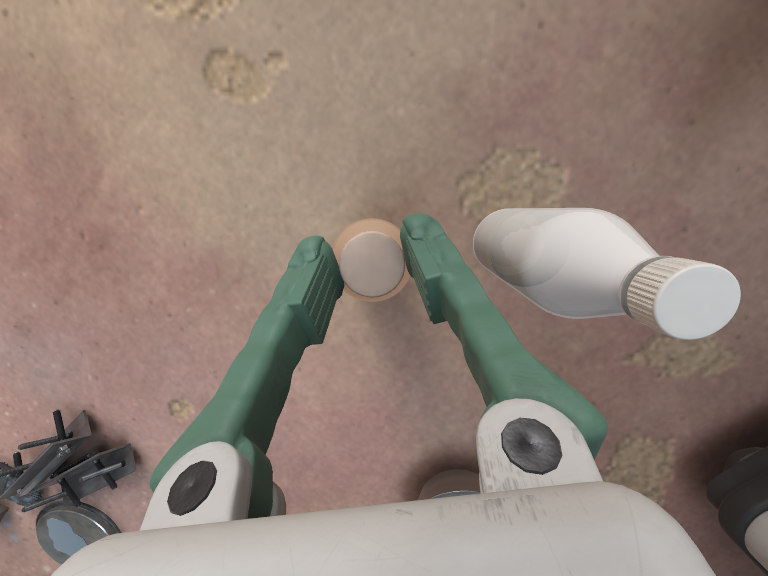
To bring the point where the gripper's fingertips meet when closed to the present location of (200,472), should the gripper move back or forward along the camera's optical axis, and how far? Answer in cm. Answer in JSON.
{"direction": "back", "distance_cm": 7.4}

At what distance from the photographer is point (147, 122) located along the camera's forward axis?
0.339 meters

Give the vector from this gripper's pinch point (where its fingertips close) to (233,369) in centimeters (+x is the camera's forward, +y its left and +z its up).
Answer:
(-4.9, 3.6, -3.7)

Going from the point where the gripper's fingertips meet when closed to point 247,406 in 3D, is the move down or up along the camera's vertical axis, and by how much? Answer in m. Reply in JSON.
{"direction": "down", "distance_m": 0.044}

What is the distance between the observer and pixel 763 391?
1.211 ft

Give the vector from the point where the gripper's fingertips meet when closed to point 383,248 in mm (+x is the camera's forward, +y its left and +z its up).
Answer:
(-4, -6, 3)

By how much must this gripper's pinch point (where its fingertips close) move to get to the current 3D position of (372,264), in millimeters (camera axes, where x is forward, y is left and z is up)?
(-3, -1, -4)

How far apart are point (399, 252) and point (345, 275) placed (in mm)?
25

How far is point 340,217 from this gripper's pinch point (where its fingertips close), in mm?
231

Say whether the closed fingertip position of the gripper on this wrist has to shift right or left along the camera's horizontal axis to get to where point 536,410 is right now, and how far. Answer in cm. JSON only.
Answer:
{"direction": "right", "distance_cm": 3.4}

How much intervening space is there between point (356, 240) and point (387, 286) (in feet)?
0.078

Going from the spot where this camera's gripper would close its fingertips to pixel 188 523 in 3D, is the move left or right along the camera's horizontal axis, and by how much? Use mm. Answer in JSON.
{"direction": "left", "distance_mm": 29}

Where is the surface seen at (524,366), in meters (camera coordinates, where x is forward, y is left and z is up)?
(0.067, -0.031, -0.017)

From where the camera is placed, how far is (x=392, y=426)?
0.416 m

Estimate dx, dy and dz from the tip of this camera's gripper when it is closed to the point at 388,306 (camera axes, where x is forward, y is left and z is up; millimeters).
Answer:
(239, -11, -37)

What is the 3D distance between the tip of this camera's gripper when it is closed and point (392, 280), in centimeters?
1.5

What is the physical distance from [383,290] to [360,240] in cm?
2.4

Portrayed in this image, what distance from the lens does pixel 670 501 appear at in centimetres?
41.7

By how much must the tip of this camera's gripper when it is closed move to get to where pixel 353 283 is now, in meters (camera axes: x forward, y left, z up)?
(-0.003, 0.007, -0.012)

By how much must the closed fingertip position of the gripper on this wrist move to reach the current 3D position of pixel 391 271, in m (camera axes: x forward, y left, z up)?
(-0.003, -0.009, -0.007)
